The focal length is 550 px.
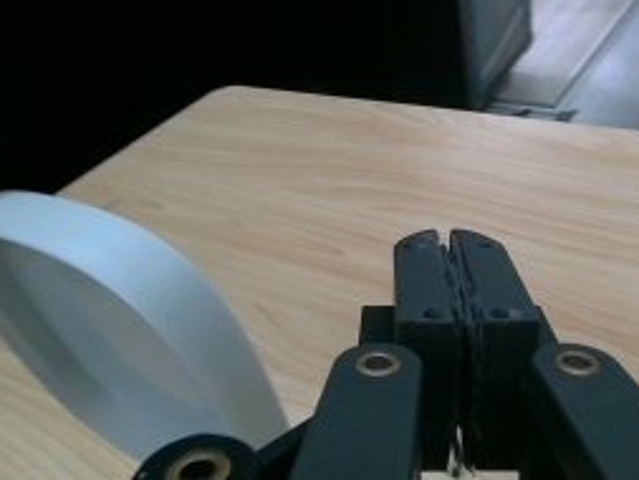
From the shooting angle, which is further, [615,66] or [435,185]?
[615,66]

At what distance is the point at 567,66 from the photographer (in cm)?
179.6

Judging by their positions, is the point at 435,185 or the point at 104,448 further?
the point at 435,185

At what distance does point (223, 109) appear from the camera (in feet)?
1.901

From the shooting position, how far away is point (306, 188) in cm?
42.5

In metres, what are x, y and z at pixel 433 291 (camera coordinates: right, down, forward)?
(0.018, 0.008, 0.086)

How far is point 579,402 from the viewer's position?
59mm

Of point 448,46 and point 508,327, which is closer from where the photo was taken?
point 508,327

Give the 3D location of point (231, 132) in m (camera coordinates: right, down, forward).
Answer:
(-0.080, -0.100, 0.533)

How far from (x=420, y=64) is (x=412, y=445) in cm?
143.2

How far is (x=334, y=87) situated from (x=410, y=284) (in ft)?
4.614

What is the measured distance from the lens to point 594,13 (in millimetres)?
2080

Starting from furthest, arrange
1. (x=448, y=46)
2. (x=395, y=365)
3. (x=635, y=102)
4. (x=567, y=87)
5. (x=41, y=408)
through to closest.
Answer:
(x=567, y=87)
(x=635, y=102)
(x=448, y=46)
(x=41, y=408)
(x=395, y=365)

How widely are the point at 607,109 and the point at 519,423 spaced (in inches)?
68.00

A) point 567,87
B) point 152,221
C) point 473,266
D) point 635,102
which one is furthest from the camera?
point 567,87

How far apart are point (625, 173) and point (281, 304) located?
23.7cm

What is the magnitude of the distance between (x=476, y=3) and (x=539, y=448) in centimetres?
163.9

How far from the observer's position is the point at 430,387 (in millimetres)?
79

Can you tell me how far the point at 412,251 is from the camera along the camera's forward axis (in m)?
0.105

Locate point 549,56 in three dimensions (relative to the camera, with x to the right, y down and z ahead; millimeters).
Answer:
(832, -665, 1895)

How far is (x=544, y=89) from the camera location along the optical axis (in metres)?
1.716

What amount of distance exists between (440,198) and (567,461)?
323 mm

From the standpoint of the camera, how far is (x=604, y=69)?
1.719m
